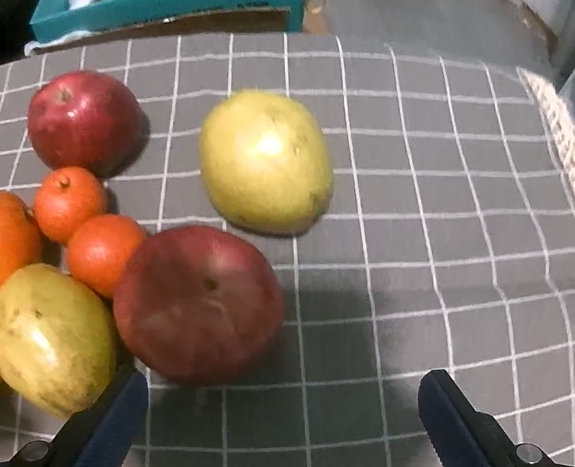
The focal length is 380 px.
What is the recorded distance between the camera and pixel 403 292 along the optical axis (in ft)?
0.676

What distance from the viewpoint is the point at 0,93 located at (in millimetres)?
249

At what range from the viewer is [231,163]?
18.0cm

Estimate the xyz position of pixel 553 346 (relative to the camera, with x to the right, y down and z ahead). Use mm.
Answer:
(161, 63, 181)

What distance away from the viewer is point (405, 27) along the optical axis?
3.207 feet

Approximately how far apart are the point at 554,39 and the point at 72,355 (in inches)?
67.06

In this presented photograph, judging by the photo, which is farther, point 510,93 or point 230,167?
point 510,93

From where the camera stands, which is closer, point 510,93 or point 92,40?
point 510,93

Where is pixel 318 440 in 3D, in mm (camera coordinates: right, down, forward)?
(15, 101, 166)

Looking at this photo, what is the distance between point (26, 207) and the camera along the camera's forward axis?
0.584ft

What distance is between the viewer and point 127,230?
0.178 meters

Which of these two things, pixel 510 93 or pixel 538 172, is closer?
pixel 538 172

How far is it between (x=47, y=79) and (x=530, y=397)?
41.5 cm

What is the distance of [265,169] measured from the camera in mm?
177

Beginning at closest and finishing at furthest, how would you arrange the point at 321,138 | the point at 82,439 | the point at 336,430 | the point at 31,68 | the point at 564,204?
1. the point at 82,439
2. the point at 336,430
3. the point at 321,138
4. the point at 564,204
5. the point at 31,68

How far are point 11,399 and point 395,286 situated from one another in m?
0.234

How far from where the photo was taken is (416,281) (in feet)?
0.688

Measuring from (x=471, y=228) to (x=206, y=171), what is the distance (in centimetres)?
16.5

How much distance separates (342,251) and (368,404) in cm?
8.8

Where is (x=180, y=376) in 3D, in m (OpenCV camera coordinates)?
(-0.042, 0.055, 0.137)

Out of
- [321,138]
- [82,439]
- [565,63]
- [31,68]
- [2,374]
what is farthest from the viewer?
[565,63]

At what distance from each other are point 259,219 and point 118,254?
7.3cm

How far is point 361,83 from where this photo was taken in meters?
0.262
